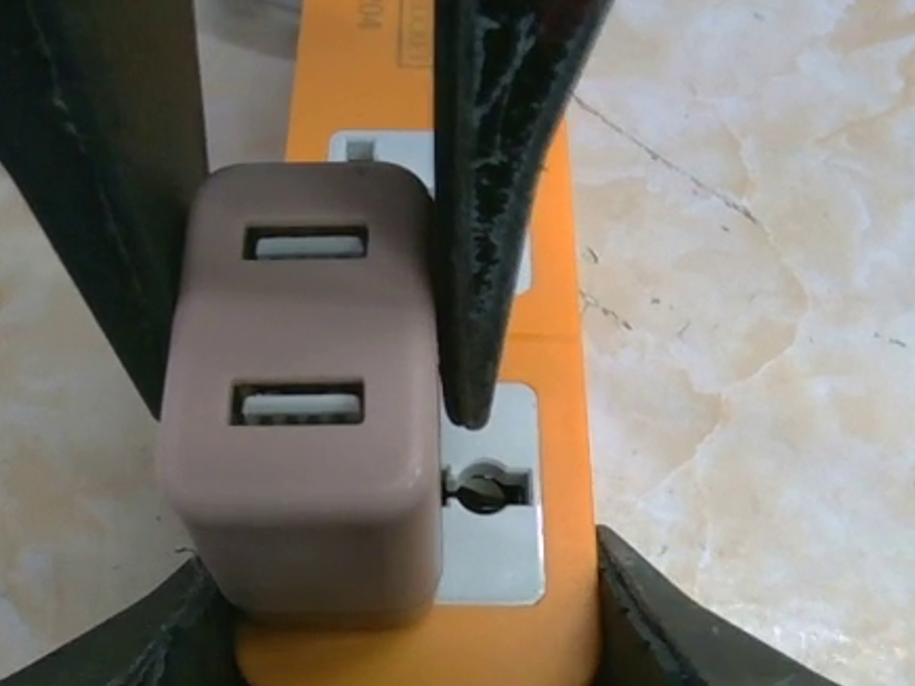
> Zoomed in at the top of this image and scrolling down, which of the plug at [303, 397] or the orange power strip at [469, 676] comes into view first?
the plug
> Of the two sideways gaps around the plug, is the gap to the left border the larger one?
no
> Which way does the plug slide in the picture if it's pulled away from the white power strip at [494, 544], left or right?
left
> Compared with the orange power strip at [469, 676], does the plug have more room between it and the photo's top edge?
no
